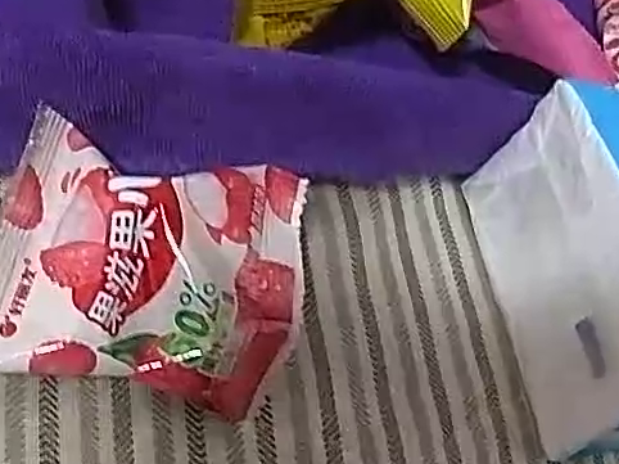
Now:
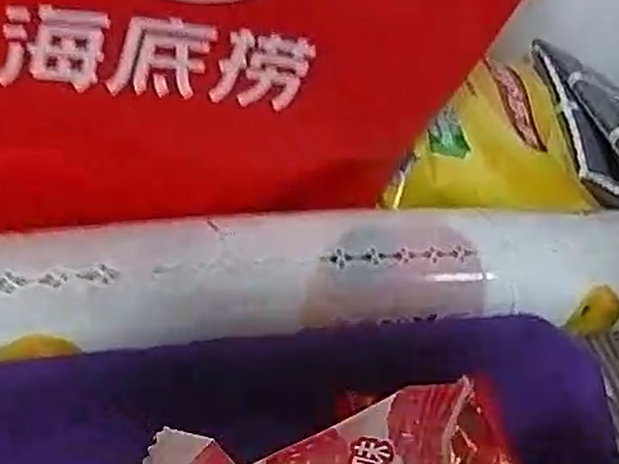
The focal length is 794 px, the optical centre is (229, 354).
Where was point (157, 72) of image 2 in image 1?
out of view
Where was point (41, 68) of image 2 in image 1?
out of view
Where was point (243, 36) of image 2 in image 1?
out of view
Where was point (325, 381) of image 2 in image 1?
out of view
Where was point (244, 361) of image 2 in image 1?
out of view
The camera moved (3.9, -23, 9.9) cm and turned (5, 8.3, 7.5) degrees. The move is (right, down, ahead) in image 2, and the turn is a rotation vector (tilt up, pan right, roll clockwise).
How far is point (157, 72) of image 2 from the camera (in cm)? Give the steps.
Same point in image 1: out of view, so can't triangulate
Depth ≈ 22.5 cm
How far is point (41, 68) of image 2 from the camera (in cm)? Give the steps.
Same point in image 1: out of view, so can't triangulate
Depth ≈ 21.3 cm
